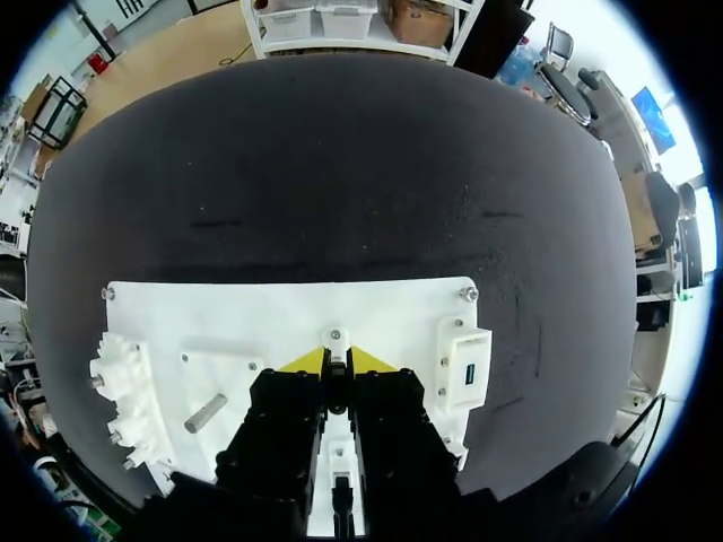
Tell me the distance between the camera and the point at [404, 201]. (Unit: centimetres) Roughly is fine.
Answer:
15 cm.
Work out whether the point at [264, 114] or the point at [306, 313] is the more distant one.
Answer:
The point at [264, 114].
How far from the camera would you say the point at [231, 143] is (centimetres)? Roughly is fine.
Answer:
15 cm.
